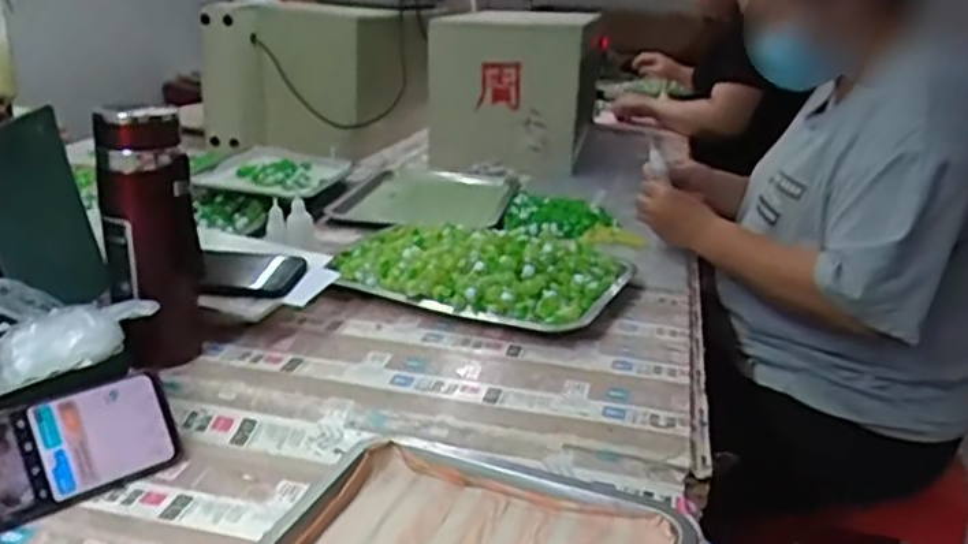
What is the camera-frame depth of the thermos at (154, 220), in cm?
68.0
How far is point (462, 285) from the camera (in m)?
0.870
